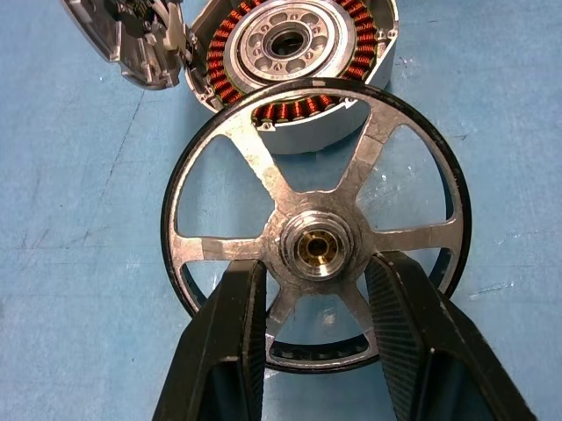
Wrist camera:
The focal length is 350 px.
Q: Depth to the point at 265,123, please.
A: 0.134 metres.
Q: Tell me if the spoked rotor at 314,226 is nearer to the camera than 0.2 metres.
A: Yes.
Q: Which is further off, the point at 142,113 or the point at 497,252?
A: The point at 142,113.
Q: How far back from the lens is the point at 99,125?
A: 0.185 metres.
Q: How much distance lies between the point at 530,210 and the spoked rotor at 314,226, point to point?
A: 0.102 metres.
Q: Of the point at 418,347 and the point at 162,82, which lies nearer to the camera?
A: The point at 418,347.
Q: Estimate depth: the point at 530,210.
A: 0.136 metres.
Q: Tell me the distance between the point at 142,113 and the point at 99,125.
A: 0.025 metres.
